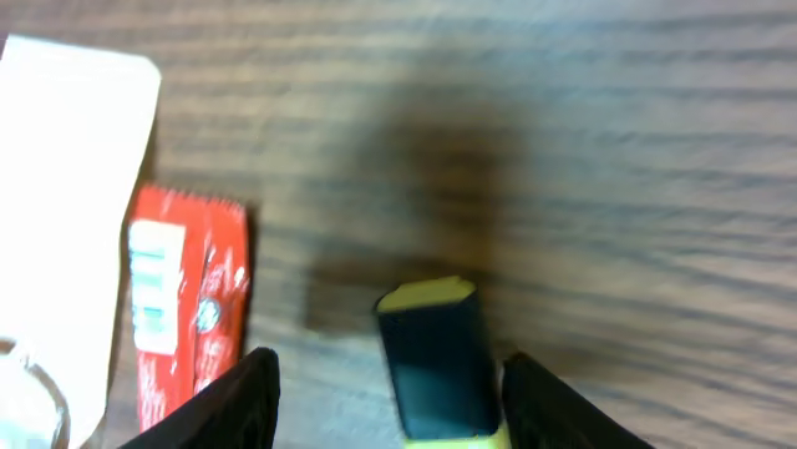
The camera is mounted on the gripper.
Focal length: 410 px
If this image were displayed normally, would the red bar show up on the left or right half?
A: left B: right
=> A
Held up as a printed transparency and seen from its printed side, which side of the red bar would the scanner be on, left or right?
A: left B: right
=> B
